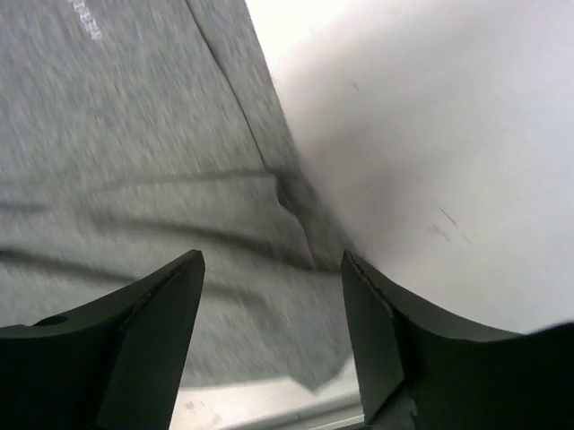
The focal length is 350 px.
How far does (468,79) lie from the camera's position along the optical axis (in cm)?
17.8

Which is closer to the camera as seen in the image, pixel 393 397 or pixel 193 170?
pixel 393 397

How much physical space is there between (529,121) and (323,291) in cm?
15.8

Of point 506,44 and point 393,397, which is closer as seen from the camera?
point 393,397

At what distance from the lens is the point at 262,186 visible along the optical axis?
0.207 metres

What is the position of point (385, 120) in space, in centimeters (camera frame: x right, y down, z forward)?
(5.3, -5.4, 18.8)

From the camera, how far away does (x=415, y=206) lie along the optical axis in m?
0.212

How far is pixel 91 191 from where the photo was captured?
0.210m

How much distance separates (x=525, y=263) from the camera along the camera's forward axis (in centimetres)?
23.1

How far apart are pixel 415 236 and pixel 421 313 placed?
148 millimetres

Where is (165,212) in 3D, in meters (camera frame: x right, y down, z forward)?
(-0.075, -0.005, 0.216)

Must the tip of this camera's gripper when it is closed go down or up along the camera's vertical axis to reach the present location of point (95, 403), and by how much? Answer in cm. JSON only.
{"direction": "down", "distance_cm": 1.9}

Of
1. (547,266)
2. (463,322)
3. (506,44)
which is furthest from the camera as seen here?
(547,266)

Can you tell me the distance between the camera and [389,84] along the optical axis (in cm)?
18.0

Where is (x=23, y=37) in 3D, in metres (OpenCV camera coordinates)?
(-0.130, -0.091, 0.172)

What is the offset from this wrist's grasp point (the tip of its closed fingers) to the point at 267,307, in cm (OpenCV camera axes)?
(-0.8, 4.6, 10.1)

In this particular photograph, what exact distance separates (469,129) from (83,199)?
227 millimetres

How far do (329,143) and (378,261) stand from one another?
0.087m

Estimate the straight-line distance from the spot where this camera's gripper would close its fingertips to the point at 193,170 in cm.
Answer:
8.5

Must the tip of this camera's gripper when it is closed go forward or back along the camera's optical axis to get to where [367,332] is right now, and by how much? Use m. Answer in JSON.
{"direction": "back", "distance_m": 0.042}

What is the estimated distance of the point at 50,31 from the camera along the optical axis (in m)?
0.171

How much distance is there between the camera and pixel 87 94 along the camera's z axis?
0.605 feet

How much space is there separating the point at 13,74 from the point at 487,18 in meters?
0.238

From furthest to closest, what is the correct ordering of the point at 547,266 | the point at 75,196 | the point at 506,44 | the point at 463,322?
the point at 547,266 > the point at 75,196 > the point at 506,44 > the point at 463,322

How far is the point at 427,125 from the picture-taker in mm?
189

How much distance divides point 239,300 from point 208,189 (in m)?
0.086
